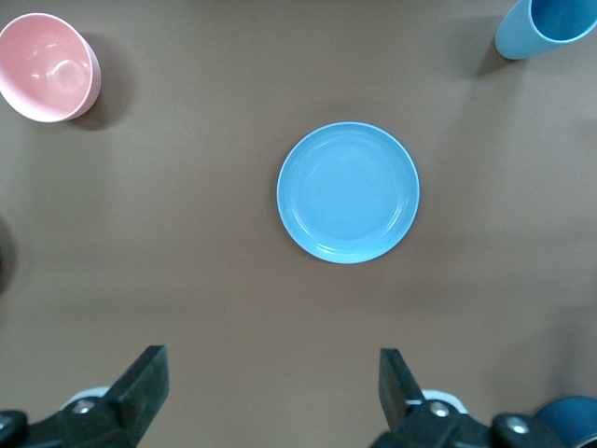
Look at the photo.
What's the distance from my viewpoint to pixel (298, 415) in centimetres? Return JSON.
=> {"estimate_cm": 59.1}
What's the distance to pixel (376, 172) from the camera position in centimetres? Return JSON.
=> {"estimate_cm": 51.8}
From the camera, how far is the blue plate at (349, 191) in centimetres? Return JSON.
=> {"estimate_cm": 52.6}
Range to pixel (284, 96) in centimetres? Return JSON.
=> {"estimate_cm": 51.1}
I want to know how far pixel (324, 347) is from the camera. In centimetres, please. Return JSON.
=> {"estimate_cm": 56.8}
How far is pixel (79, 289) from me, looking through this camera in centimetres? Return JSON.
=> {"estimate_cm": 57.7}
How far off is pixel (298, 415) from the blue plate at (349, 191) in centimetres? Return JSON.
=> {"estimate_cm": 37.6}
